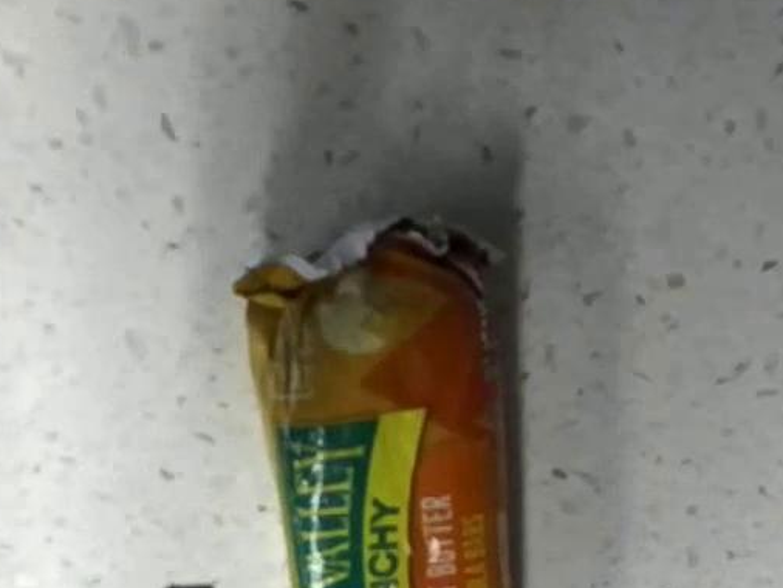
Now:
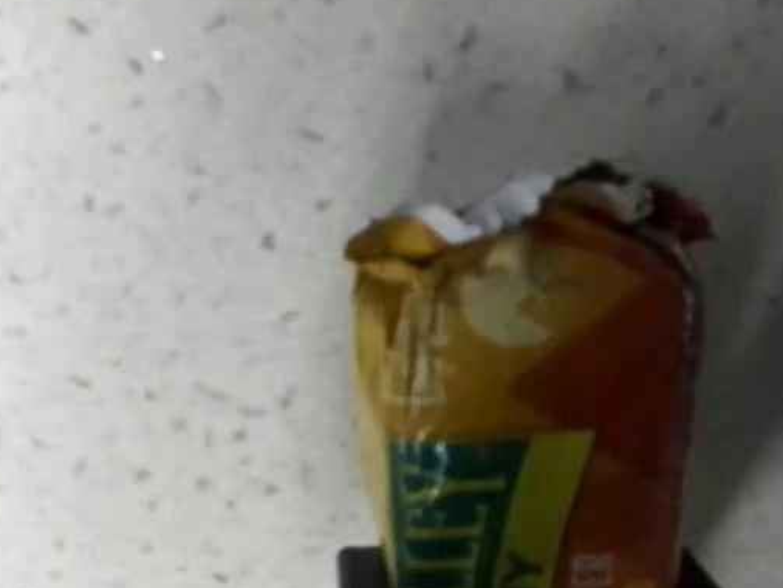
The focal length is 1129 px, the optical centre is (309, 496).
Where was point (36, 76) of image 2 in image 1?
[274, 56]
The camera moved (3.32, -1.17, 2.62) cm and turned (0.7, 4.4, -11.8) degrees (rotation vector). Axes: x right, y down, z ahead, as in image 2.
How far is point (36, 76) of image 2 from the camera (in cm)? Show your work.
In image 1: (274, 56)
Lens distortion: small
Without the rotation = (274, 56) rotated by (-0.7, -4.4, 11.8) degrees = (277, 64)
Parallax in x = 277 - 36 = 241 px
Pixels from centre = 277 - 309 = -32 px
Depth = (focal length * move right - pixels from centre * move ahead) / parallax = (1129 * 3.32 - (-32) * 2.62) / 241 = (3748.28 - (-83.84)) / 241 = 3832.12 / 241 = 15.9 cm
